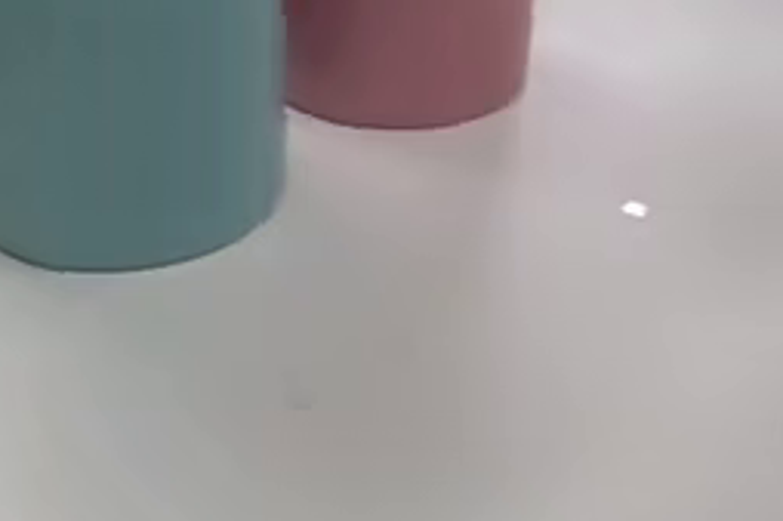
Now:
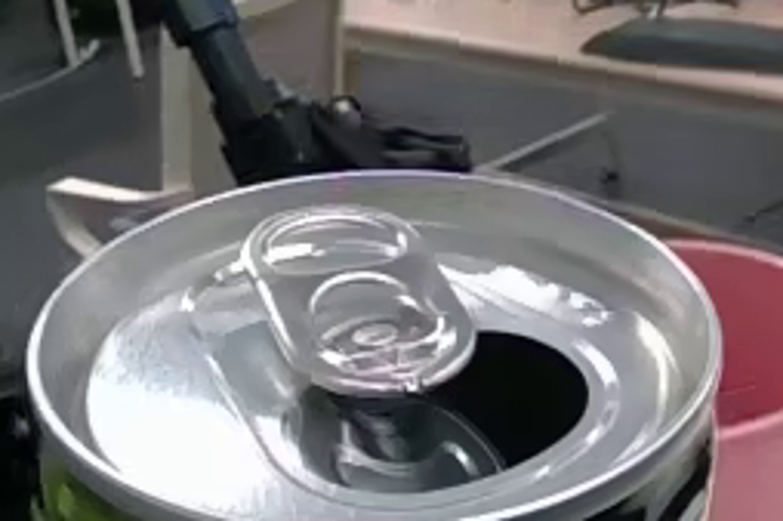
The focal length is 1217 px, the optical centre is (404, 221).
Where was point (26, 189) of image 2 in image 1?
out of view
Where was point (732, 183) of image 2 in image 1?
out of view
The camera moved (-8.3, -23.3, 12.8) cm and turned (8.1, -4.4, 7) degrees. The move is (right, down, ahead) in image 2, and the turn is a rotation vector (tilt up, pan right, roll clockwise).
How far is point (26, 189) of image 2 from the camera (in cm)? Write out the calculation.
Same point in image 1: out of view, so can't triangulate
Estimated depth: about 405.7 cm
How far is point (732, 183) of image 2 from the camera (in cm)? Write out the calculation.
Same point in image 1: out of view, so can't triangulate
Estimated depth: about 331.5 cm
